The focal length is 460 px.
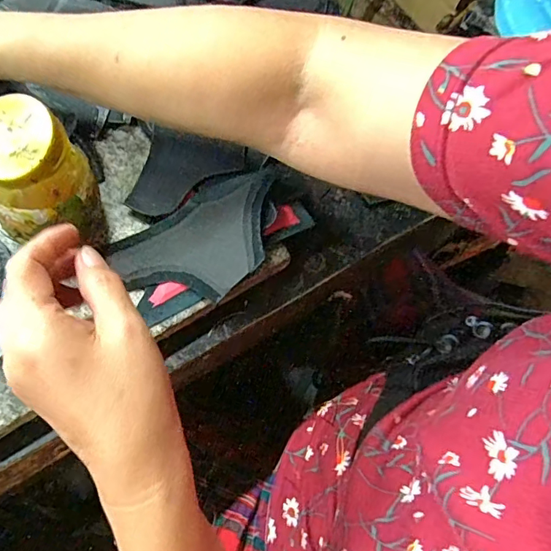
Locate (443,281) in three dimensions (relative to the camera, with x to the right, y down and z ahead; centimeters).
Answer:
(14.9, 0.7, 45.4)

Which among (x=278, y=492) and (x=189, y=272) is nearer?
(x=189, y=272)

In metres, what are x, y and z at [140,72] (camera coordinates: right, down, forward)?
(-0.086, -0.127, 0.286)

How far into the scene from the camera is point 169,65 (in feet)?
0.924

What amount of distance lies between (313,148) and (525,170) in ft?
0.378

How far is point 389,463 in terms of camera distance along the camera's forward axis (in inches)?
13.20

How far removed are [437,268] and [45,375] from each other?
36.3cm

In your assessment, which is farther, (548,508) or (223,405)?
(223,405)

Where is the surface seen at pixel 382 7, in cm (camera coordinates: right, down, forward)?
(20.7, -54.3, 102.0)

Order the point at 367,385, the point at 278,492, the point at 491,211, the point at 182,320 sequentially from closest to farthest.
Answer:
the point at 491,211
the point at 182,320
the point at 278,492
the point at 367,385

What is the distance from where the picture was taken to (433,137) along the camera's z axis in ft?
0.762

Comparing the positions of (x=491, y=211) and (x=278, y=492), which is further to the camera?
(x=278, y=492)

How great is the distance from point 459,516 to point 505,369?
8.4 centimetres

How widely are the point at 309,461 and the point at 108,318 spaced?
26.5cm

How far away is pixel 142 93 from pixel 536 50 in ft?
0.686

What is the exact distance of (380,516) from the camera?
0.298m

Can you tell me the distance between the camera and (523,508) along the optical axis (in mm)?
224

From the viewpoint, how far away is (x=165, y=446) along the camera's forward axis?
201 mm

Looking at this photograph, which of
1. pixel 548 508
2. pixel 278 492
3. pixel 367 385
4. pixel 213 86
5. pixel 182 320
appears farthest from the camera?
pixel 367 385

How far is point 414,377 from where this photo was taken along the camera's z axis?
423 mm

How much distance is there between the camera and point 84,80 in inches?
11.71

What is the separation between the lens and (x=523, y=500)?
8.91 inches

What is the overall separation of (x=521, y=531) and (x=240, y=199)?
261 mm
